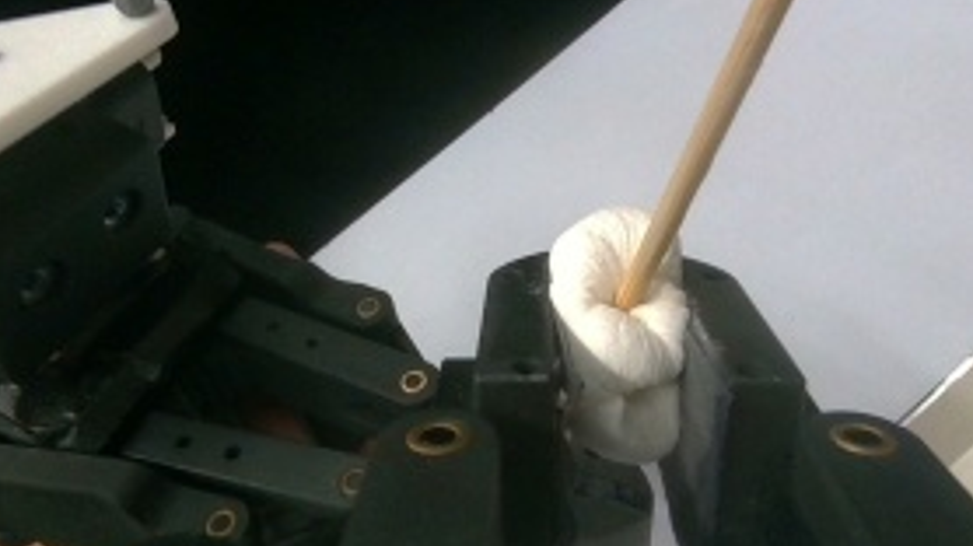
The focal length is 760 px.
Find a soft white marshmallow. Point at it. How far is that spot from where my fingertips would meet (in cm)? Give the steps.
Where the fingertips would meet: pixel (591, 324), depth ≈ 11.2 cm
Soft white marshmallow: pixel (621, 341), depth ≈ 8.7 cm
Ahead = object depth - fingertip depth = 8.7 - 11.2 = -2.5 cm
Right of the fingertips ≈ 0.2 cm
Down from the fingertips ≈ 0.1 cm
Total distance = sqrt(ahead^2 + right^2 + down^2) = sqrt((-2.5)^2 + 0.2^2 + 0.1^2) = 2.5 cm
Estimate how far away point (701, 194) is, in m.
0.306
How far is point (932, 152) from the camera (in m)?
0.258
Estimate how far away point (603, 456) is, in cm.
9.4
